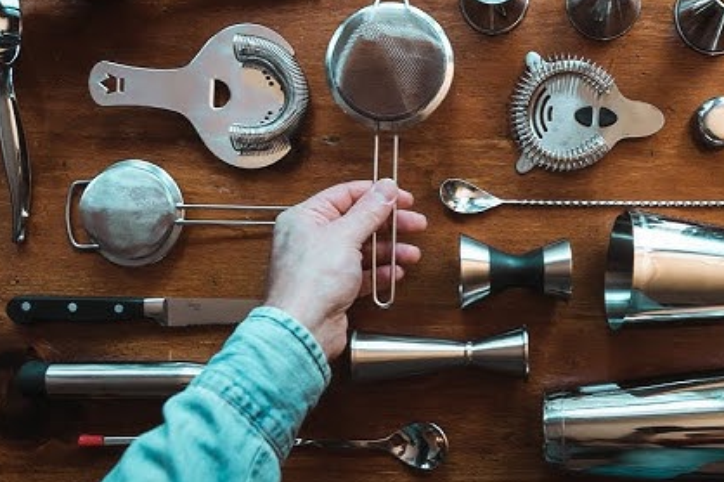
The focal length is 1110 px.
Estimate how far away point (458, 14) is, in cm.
75.6
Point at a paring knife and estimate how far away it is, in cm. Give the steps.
Pixel: (130, 309)
Endpoints: (7, 309), (260, 304)
Size in the image = √((260 − 7)² + (309 − 304)²) = 253 px
Physical size ≈ 16.9 cm
Distance = focal length × physical size ÷ size in the image = 1110 × 16.9 ÷ 253 = 74.1 cm
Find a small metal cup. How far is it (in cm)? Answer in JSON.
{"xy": [685, 429], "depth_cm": 70.7}
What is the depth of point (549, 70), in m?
0.74
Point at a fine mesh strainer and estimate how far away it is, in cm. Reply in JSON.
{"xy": [388, 80], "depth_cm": 72.5}
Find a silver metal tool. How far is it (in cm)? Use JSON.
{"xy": [484, 200], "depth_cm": 74.7}
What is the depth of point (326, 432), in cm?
74.8
